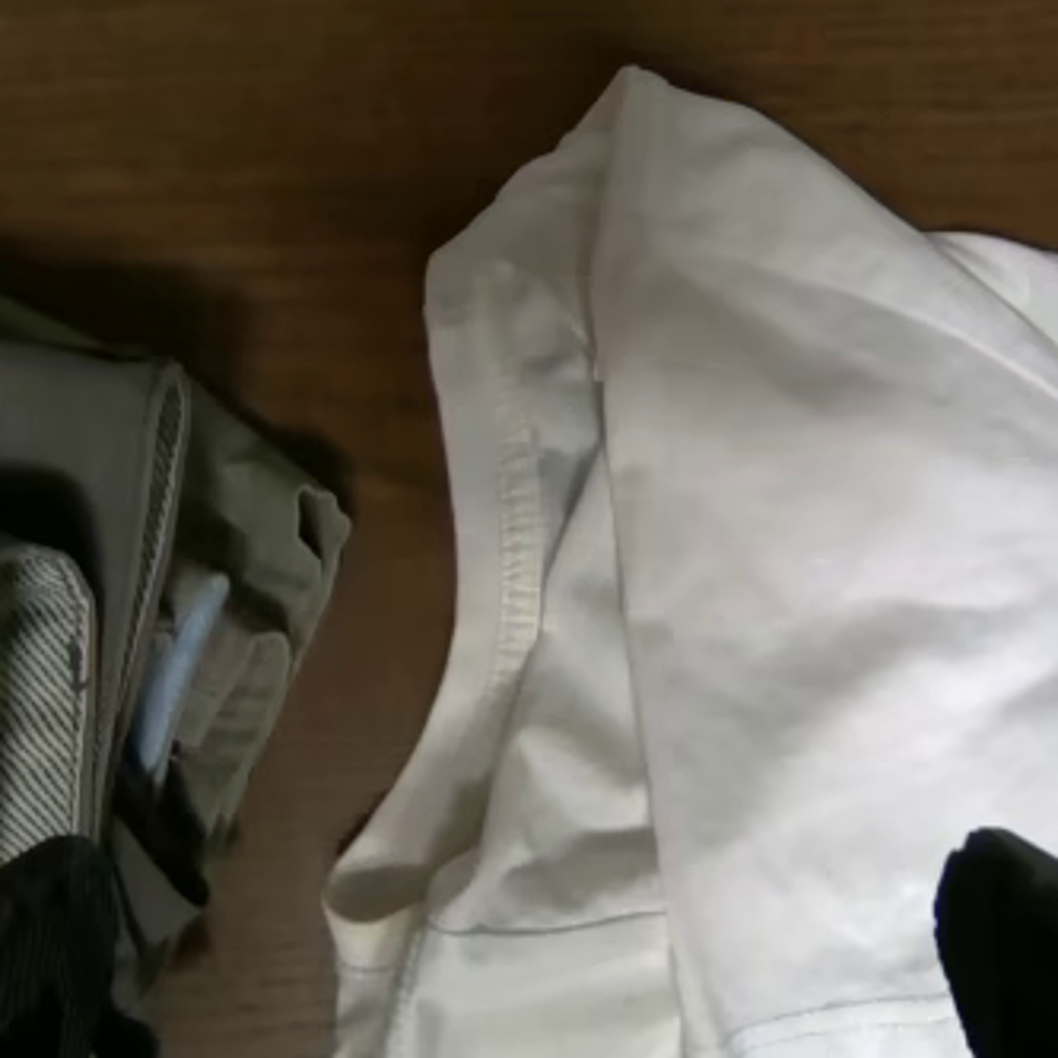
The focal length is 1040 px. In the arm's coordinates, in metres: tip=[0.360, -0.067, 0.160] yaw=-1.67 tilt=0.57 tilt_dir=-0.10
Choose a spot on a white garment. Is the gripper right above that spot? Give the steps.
White garment: pixel (983, 535)
Spot straight below the gripper: (525, 727)
Offset right in the picture ~ 0.111 m
Offset up in the picture ~ 0.048 m
Picture right, in the arm's axes = (cos(yaw), sin(yaw)) = (cos(-1.67), sin(-1.67)) = (-0.099, -0.995)
Picture up, in the arm's axes = (-sin(yaw), cos(yaw)) = (0.995, -0.099)
Move = offset right * picture right + offset up * picture up = 0.111 * (-0.099, -0.995) + 0.048 * (0.995, -0.099) = (0.037, -0.115) m
Goal = tip + move = (0.360, -0.067) + (0.037, -0.115) = (0.397, -0.182) m
Length of the move = sqrt(0.037**2 + (-0.115)**2) = 0.121 m
Lined up (within 0.02 m)? 0.121 >= 0.02, so no
